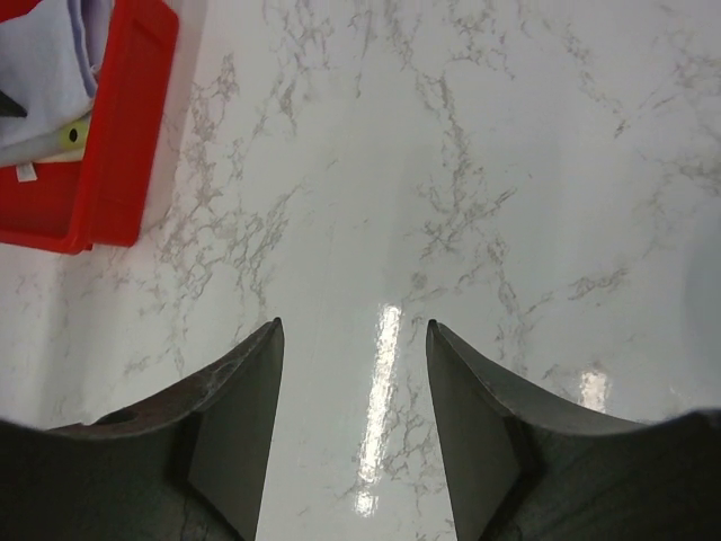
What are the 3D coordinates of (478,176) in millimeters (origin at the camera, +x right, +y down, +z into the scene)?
(90, -72, 332)

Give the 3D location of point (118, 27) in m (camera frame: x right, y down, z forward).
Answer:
(-0.219, -0.223, 0.398)

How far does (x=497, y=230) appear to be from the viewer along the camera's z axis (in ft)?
1.056

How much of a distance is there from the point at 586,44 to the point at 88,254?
525mm

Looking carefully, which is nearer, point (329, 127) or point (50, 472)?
point (50, 472)

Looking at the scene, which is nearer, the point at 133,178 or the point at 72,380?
the point at 133,178

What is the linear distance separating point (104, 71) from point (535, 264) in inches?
16.03

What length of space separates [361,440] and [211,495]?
285mm

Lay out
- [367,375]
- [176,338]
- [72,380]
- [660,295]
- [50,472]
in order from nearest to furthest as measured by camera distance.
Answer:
1. [50,472]
2. [660,295]
3. [367,375]
4. [176,338]
5. [72,380]

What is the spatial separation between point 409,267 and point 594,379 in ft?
0.488

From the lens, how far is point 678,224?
278 mm

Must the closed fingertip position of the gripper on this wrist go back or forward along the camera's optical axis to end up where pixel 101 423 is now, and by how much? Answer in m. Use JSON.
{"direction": "back", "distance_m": 0.078}

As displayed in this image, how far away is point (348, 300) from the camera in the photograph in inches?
14.29

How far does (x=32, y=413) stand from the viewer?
1.666ft

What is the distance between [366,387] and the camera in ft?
1.144

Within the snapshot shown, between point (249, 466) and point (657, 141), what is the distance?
0.317 meters

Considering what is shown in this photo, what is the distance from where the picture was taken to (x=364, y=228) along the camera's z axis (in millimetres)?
364

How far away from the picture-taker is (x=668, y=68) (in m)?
0.289

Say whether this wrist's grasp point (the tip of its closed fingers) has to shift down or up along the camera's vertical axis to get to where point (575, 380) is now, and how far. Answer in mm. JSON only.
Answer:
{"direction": "down", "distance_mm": 52}

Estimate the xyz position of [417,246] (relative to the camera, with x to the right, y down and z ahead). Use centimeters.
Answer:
(4.6, -2.0, 34.4)

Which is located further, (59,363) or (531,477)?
(59,363)

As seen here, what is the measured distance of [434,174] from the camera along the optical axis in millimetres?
345

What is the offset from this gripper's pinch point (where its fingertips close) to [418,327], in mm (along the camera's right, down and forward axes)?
(48, 22, 189)

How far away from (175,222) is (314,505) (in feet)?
0.981

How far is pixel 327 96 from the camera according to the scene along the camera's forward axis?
1.286 ft

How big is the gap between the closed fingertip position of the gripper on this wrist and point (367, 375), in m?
0.210

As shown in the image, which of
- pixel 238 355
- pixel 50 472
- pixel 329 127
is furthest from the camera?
pixel 329 127
